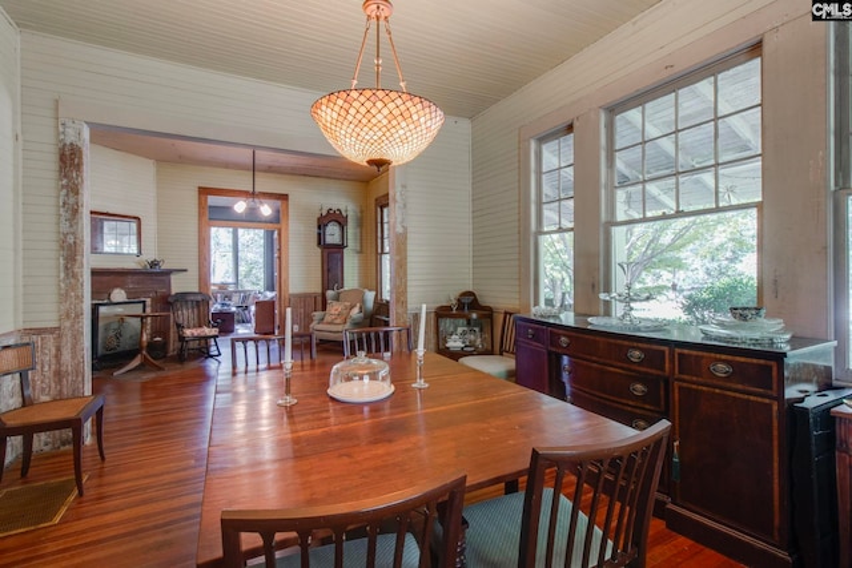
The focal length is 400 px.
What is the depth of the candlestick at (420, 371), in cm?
192.6
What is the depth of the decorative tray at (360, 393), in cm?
178.2
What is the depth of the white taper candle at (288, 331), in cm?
162.3
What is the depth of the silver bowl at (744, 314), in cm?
196.9
